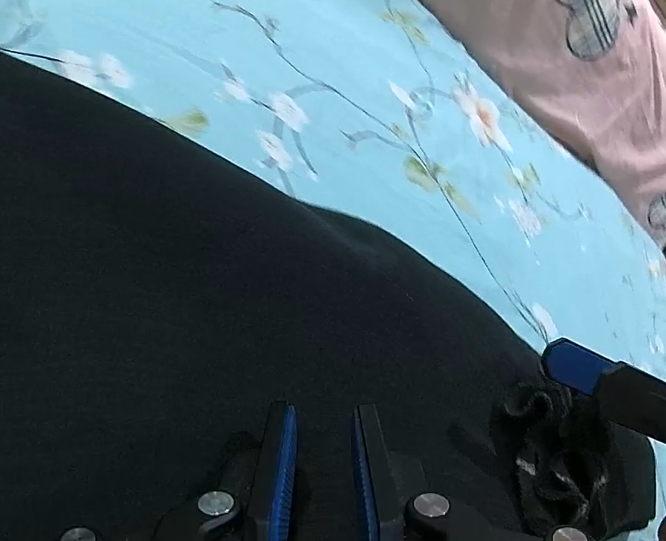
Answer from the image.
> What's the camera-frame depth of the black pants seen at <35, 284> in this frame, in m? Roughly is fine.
about 0.10m
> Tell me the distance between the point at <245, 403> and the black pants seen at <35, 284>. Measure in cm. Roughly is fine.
about 7cm
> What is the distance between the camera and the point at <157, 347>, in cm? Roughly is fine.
about 12cm
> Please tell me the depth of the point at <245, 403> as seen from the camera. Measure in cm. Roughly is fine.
about 13cm
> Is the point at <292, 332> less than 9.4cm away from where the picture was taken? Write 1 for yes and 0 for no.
0
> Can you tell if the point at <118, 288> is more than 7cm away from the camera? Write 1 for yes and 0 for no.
1
